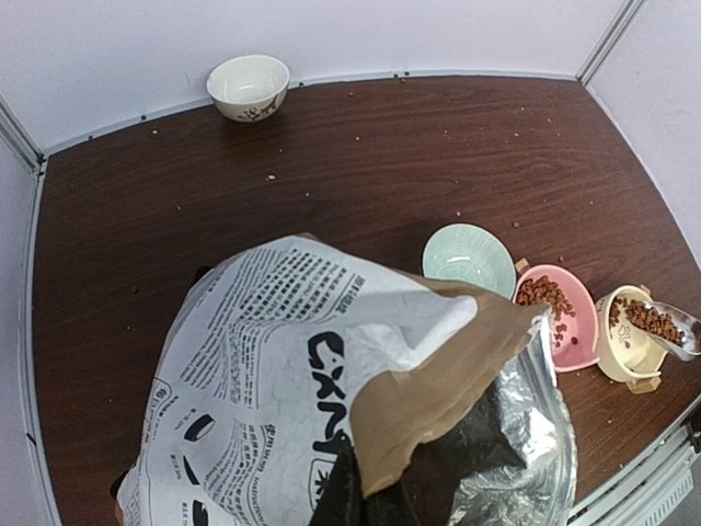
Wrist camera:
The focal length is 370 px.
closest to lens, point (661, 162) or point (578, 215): point (578, 215)
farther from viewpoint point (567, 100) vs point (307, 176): point (567, 100)
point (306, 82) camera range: 552 millimetres
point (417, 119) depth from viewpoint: 543 millimetres
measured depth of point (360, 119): 526 millimetres
